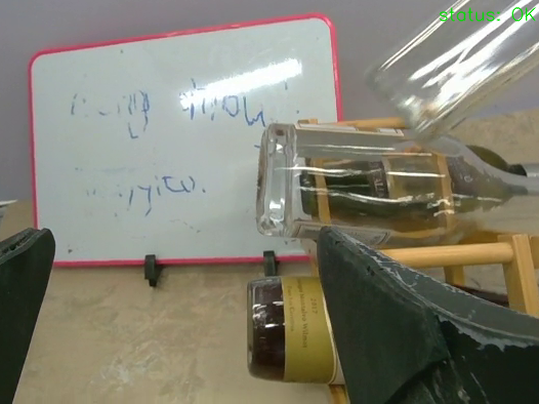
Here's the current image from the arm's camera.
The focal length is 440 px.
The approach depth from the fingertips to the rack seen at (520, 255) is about 52mm.
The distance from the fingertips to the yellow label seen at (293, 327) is 183mm.
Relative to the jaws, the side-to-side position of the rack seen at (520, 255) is 194mm to the right.
